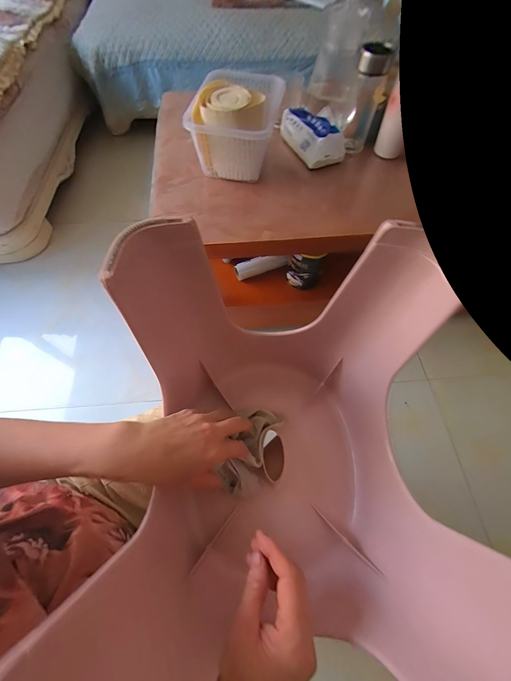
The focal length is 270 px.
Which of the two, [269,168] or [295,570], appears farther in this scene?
[269,168]

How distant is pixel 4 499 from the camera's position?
12.15 inches

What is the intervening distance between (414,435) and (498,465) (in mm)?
217

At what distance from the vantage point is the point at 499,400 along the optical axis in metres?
0.802

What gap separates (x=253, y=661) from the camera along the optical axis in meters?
0.198

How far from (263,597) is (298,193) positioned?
69.4 centimetres

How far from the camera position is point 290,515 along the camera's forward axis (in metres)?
0.360

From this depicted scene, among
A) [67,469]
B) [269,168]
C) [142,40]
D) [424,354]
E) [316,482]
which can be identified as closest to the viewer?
[67,469]

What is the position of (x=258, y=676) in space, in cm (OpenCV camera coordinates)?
(0.2, 24.1, 19.3)

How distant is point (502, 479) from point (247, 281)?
95.2cm

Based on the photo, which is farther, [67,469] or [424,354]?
[424,354]

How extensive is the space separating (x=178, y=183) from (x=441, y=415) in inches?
39.63

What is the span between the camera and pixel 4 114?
2.668ft

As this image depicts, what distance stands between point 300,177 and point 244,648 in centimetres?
77.9

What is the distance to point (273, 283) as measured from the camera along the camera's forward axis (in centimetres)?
79.7

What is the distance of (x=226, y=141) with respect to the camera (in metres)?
0.514

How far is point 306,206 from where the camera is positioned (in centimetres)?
59.5

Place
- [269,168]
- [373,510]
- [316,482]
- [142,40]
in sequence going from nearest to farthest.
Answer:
1. [373,510]
2. [316,482]
3. [269,168]
4. [142,40]

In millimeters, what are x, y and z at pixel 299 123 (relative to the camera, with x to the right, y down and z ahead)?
(101, -497, 617)

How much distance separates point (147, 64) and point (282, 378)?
1.493 metres

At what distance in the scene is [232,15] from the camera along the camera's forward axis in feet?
3.720

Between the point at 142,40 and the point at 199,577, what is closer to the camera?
the point at 199,577

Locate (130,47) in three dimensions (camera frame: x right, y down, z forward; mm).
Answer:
(-508, -1188, 1090)
